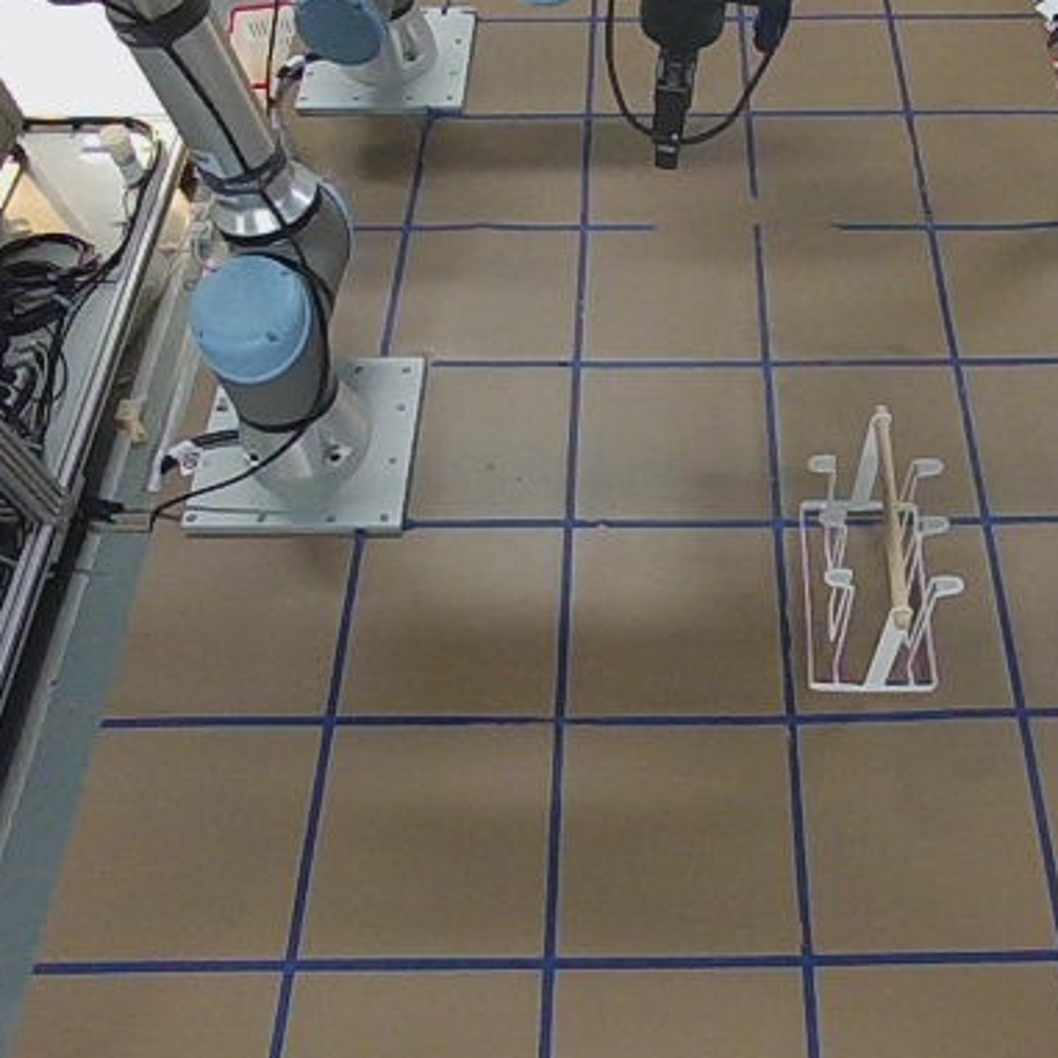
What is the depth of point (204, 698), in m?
1.076
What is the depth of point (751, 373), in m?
1.290
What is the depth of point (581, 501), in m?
1.194
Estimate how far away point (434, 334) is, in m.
1.315
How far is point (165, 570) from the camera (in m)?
1.152
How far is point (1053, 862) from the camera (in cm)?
98.3
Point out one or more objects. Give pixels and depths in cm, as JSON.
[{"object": "white wire cup rack", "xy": [867, 592], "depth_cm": 112.6}]
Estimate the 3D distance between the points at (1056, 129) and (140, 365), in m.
1.959
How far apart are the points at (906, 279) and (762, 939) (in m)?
0.869
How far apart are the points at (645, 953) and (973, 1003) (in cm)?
29.9
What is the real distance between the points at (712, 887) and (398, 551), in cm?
51.2
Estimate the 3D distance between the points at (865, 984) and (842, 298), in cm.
84.7
